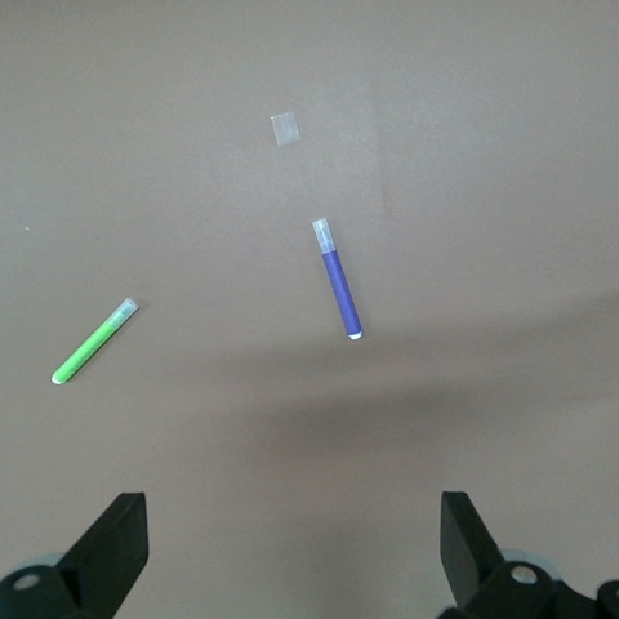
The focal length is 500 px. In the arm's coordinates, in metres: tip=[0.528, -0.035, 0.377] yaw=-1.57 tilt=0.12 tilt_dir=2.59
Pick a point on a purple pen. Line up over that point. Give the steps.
Purple pen: at (320, 226)
Where the gripper would land: (339, 306)
Error right in the picture: about -0.018 m
Error up in the picture: about 0.083 m
Picture right, in the arm's axes = (cos(yaw), sin(yaw)) = (cos(-1.57), sin(-1.57)) = (0.001, -1.000)
Picture up, in the arm's axes = (-sin(yaw), cos(yaw)) = (1.000, 0.001)
Move = error right * picture right + error up * picture up = -0.018 * (0.001, -1.000) + 0.083 * (1.000, 0.001) = (0.083, 0.018) m
Goal = tip + move = (0.528, -0.035) + (0.083, 0.018) = (0.611, -0.017) m
Distance to move = sqrt(0.083^2 + 0.018^2) = 0.085 m
Lined up before the move (within 0.02 m)? 0.085 >= 0.02, so no
